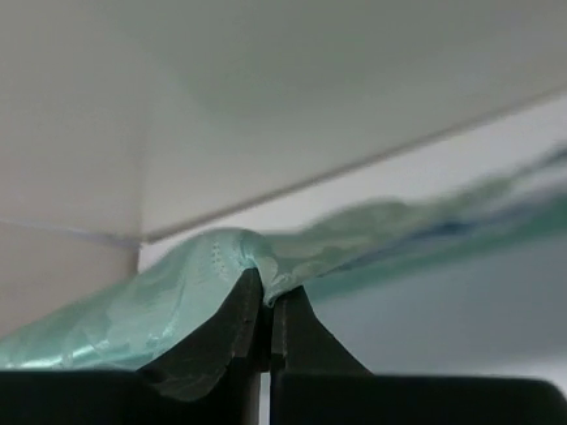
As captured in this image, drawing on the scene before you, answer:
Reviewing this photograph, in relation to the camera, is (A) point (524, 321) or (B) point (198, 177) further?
(B) point (198, 177)

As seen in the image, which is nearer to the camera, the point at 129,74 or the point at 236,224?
the point at 129,74

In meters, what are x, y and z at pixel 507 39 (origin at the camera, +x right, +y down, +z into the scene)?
(0.174, -0.134, 0.392)

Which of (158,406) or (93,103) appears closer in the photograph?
(158,406)

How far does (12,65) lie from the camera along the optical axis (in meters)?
0.426

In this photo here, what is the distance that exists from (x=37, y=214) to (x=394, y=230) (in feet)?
1.959

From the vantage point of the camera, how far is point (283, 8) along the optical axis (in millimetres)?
362

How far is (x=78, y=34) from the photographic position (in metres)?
0.387

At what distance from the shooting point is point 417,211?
547mm

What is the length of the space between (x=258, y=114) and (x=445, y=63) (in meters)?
0.183

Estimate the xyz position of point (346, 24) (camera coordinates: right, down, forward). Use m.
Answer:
(0.046, -0.139, 0.378)

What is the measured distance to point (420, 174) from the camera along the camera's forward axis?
56.1 centimetres

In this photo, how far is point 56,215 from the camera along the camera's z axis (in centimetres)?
84.9

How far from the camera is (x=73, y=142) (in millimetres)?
575

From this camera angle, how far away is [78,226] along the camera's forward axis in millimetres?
915

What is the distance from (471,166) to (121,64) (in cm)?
34.6

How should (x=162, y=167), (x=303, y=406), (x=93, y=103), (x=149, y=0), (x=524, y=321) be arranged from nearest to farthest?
(x=303, y=406)
(x=149, y=0)
(x=524, y=321)
(x=93, y=103)
(x=162, y=167)

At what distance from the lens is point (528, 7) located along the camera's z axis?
35.8 centimetres

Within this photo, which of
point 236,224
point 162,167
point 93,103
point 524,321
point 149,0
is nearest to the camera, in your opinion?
point 149,0

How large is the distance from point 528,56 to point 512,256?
174mm

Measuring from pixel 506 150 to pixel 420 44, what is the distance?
0.161m

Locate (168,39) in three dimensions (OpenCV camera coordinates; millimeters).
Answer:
(-88, -133, 395)

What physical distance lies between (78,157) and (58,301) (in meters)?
0.422
